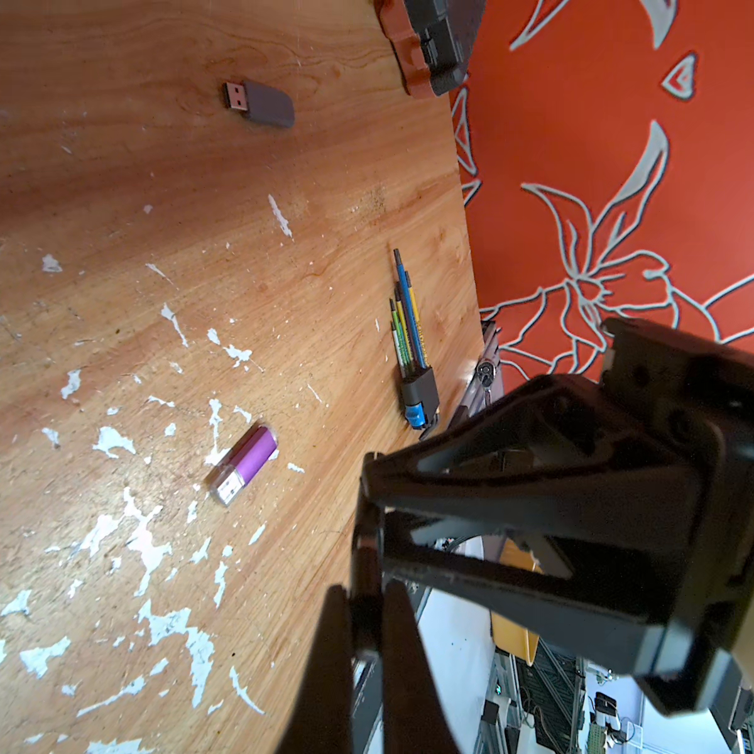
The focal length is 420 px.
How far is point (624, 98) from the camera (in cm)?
53.0
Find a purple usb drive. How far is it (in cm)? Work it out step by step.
Location: (256, 448)
Opposite edges: (215, 494), (272, 433)
Size in the image = √((272 - 215)² + (494 - 433)²) = 83 px
Real size ≈ 4.6 cm
Depth = focal length · real size / size in the image = 420 · 4.6 / 83 = 23.3 cm
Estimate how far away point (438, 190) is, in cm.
51.2
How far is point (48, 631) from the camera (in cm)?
16.7
